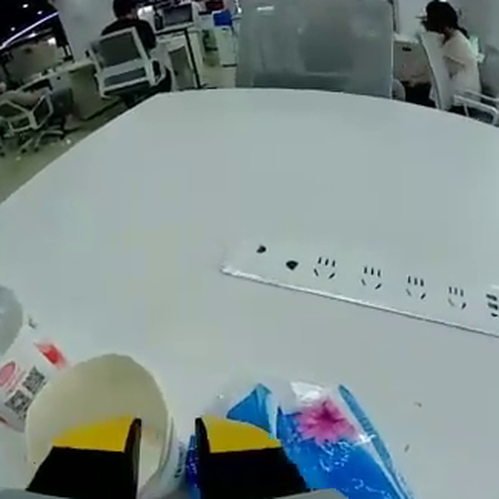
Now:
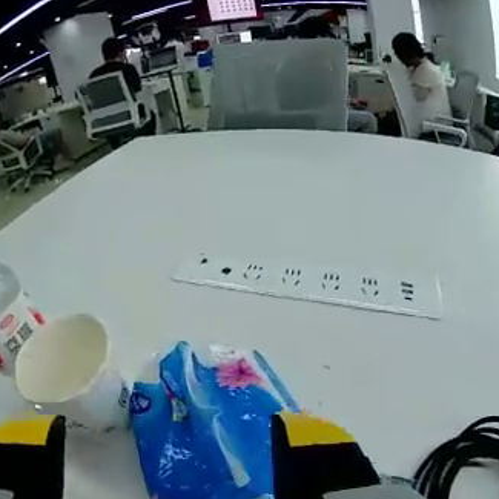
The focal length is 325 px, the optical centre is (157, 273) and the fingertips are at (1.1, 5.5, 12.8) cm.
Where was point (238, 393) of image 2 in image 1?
[332, 450]
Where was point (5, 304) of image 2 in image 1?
[1, 346]
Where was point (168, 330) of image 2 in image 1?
[226, 350]
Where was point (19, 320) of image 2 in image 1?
[23, 367]
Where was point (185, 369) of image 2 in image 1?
[270, 423]
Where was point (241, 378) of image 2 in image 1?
[329, 427]
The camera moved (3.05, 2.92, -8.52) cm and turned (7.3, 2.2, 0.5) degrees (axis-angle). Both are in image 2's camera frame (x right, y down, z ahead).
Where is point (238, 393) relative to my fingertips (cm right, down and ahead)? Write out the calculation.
Match in image 1: (332, 450)
Lens distortion: too large to triangulate
Depth by eye ≈ 20.9 cm
Right of the camera ≈ 5.6 cm
Down from the camera ≈ 8.3 cm
From the fingertips = (right, down, depth) − fingertips = (5.6, 8.3, 20.9) − (1.1, 5.5, 12.8) = (4.5, 2.8, 8.1) cm
If I closed now, would that point be between the fingertips? no
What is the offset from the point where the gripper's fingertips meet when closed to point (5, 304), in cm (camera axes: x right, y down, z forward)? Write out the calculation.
Match in image 1: (1, 346)
Lens distortion: noticeable, but triangulation still works here
Corrected for the turn = (1, 346) rotated by (-7.3, -2.2, -0.5) degrees = (-20, 395)
Shift in y = 395 − 304 = 91 px
Pixels from centre = 395 − 273 = 122 px
Depth = (focal length × move down − pixels from centre × move ahead) ÷ shift = (325 × 2.92 − 122 × (-8.52)) ÷ 91 = (949 − (-1039.44)) ÷ 91 = 1988.44 ÷ 91 = 21.9 cm
Right of the camera ≈ -11.2 cm
Down from the camera ≈ 2.3 cm
From the fingertips = (right, down, depth) − fingertips = (-11.2, 2.3, 21.9) − (1.1, 5.5, 12.8) = (-12.3, -3.2, 9.1) cm
If I closed now, would that point be between the fingertips? no
